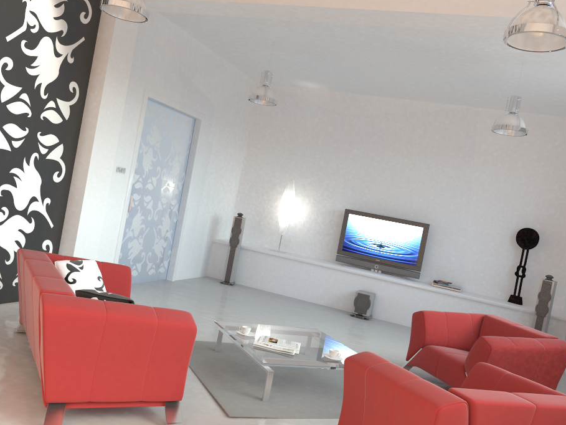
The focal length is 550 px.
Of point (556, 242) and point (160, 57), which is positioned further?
point (556, 242)

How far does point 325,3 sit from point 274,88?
4800 millimetres

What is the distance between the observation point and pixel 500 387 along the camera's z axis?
11.1 ft

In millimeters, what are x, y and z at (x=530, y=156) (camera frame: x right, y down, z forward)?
(3745, -851, 8406)

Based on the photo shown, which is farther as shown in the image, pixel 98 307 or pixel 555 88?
pixel 555 88

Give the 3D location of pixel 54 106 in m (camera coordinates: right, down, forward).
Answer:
(-2.29, -1.06, 5.51)

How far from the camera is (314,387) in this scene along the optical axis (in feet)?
15.1

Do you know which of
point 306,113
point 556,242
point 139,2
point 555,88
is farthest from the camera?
point 306,113

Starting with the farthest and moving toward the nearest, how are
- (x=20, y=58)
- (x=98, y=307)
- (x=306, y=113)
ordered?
1. (x=306, y=113)
2. (x=20, y=58)
3. (x=98, y=307)

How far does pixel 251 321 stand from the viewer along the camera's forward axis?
21.8 feet

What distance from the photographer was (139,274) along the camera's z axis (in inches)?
301

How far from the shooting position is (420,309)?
8.24 metres

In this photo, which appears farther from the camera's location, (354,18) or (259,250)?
(259,250)

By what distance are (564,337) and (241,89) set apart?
6.19 m

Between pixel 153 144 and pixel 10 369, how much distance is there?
4.16 m

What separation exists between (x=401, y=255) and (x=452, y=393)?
6140 millimetres

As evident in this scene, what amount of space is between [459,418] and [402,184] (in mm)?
6716

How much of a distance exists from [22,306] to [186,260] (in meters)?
4.49

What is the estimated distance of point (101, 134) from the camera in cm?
595

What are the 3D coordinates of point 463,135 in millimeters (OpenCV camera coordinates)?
(2840, -1209, 8737)

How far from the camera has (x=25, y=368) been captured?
383 cm

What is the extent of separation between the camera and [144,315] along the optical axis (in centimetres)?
324

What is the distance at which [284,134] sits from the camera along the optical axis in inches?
383
